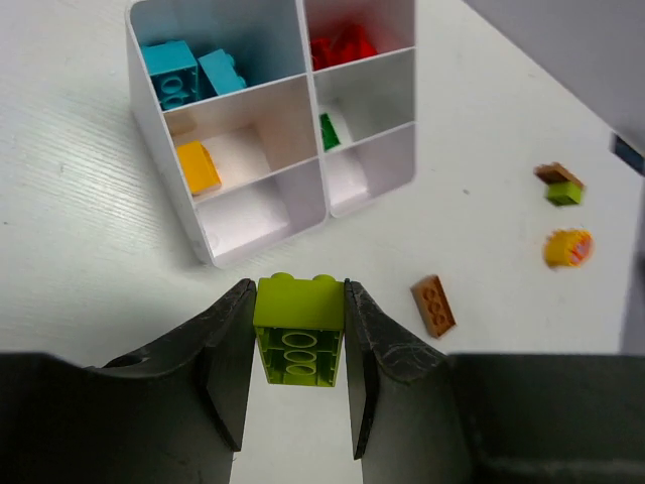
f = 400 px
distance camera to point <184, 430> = 6.7 centimetres
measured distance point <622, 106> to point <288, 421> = 62.9 centimetres
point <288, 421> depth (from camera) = 36.4 centimetres
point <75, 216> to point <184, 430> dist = 27.7 centimetres
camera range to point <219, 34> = 24.9 centimetres
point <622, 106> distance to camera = 56.7 centimetres
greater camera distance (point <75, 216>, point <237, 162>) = point <237, 162>
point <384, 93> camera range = 32.8 centimetres
